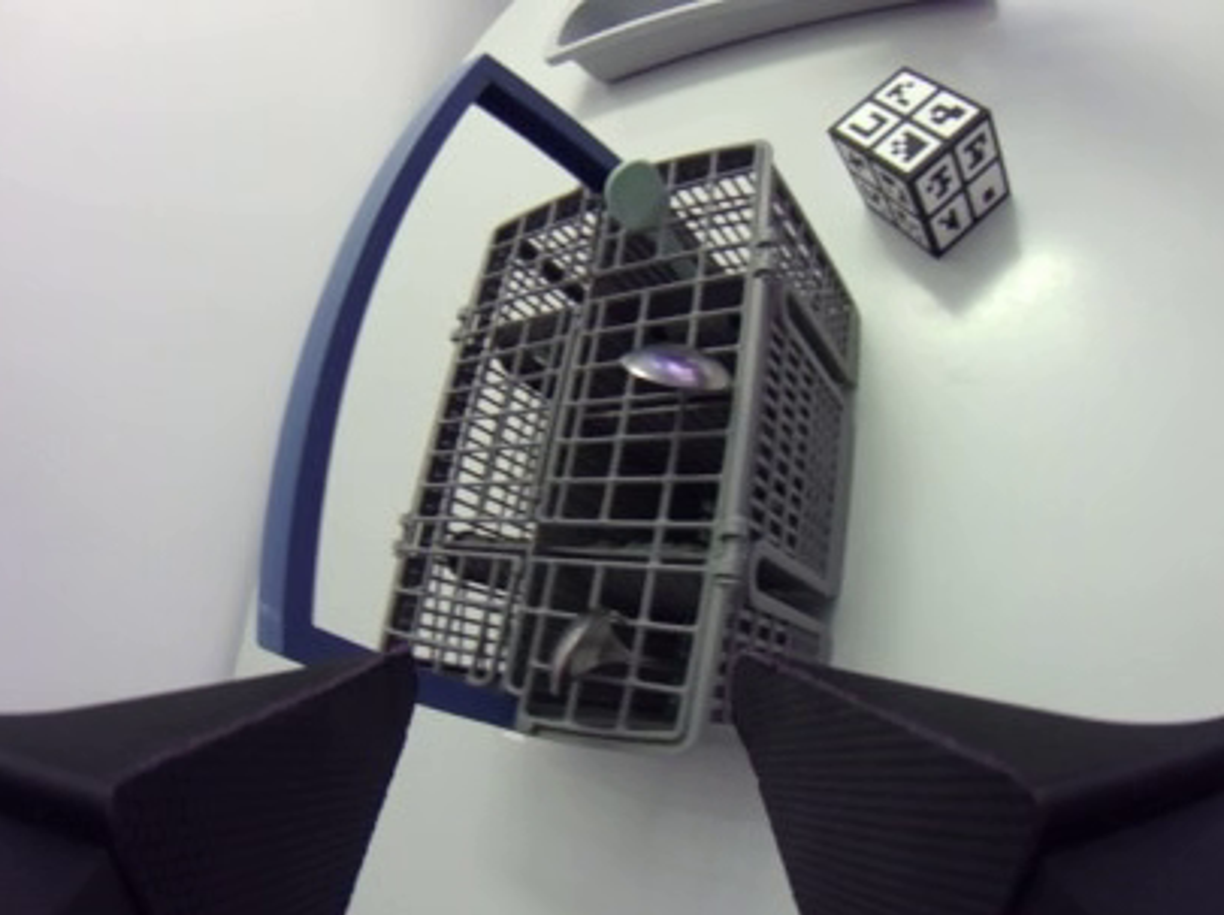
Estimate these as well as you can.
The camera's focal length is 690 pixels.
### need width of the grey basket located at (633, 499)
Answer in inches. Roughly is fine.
I'd estimate 7 in.

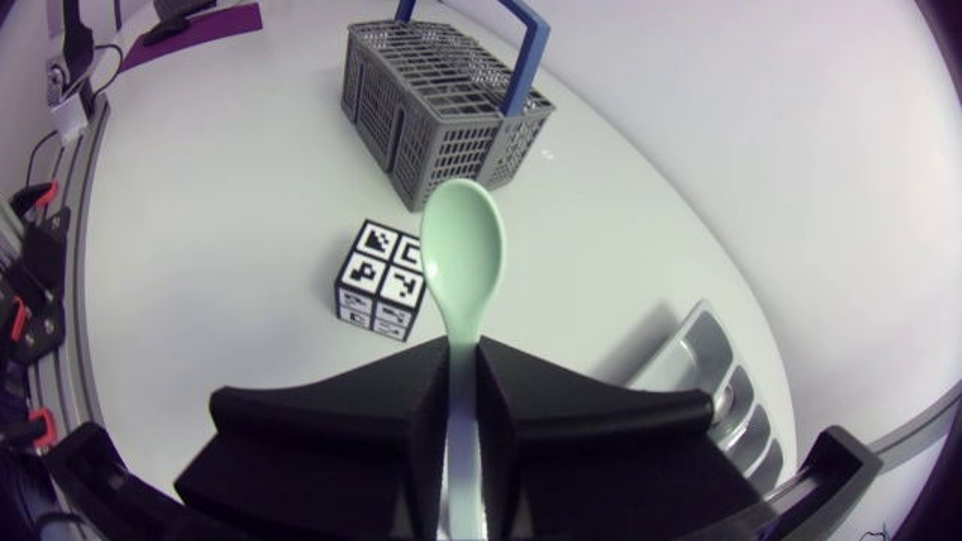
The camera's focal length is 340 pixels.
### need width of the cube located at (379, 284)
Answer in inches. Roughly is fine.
I'd estimate 2 in.

